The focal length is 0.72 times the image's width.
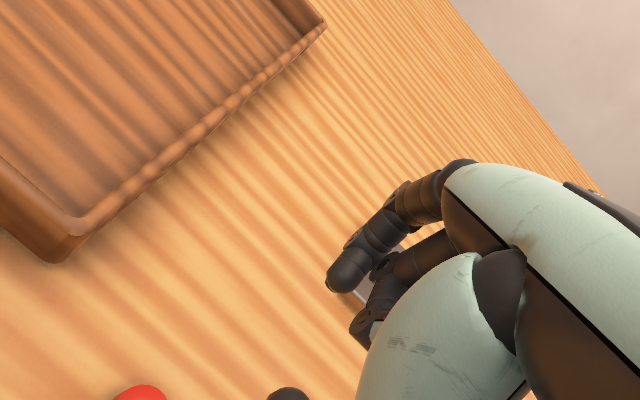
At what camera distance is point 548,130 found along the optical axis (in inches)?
42.34

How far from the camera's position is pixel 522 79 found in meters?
2.117

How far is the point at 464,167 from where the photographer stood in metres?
0.112

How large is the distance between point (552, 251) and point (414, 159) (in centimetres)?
49.4

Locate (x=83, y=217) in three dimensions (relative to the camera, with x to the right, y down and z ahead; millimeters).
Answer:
(-109, 8, 214)

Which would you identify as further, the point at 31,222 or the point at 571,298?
the point at 31,222

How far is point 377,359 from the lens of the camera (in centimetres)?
8.4

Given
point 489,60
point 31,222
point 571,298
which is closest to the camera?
point 571,298

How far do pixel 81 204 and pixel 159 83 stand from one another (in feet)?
0.382

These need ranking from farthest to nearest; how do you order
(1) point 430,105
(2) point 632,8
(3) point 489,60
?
(2) point 632,8 > (3) point 489,60 > (1) point 430,105

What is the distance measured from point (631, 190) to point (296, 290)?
242.7 centimetres

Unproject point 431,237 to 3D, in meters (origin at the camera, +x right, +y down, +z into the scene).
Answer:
(0.033, 0.011, 0.140)

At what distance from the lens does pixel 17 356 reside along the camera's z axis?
0.207 meters

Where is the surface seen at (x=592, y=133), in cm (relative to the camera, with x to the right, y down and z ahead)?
(125.3, -30.6, 214.6)

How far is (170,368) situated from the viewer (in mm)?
249

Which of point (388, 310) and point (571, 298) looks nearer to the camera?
point (571, 298)

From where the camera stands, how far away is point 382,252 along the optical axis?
16.0cm

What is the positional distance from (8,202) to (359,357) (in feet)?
0.803

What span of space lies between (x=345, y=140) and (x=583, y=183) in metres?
0.820

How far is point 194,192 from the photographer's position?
1.032ft

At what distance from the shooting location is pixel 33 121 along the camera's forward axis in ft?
0.834

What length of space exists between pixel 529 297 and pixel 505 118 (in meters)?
0.898

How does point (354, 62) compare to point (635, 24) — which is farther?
point (635, 24)
